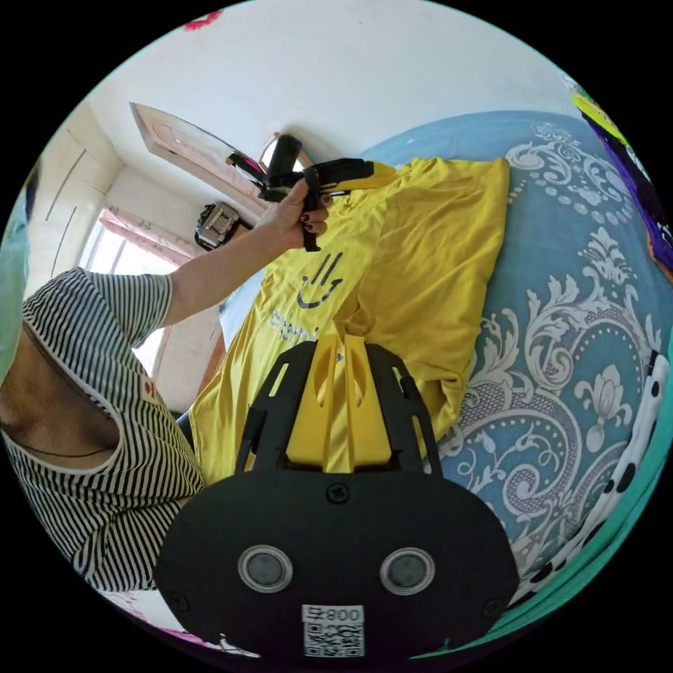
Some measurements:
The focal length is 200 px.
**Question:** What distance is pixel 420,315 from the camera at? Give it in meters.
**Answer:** 0.214 m or so.

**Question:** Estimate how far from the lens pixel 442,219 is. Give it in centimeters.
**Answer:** It's roughly 23.2 cm from the lens.

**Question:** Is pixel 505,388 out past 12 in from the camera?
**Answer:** no

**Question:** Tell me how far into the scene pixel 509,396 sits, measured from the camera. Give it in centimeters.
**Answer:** It's about 12.6 cm away.

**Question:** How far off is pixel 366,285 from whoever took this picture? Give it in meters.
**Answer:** I'd estimate 0.289 m.

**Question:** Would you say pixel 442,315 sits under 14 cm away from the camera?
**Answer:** no

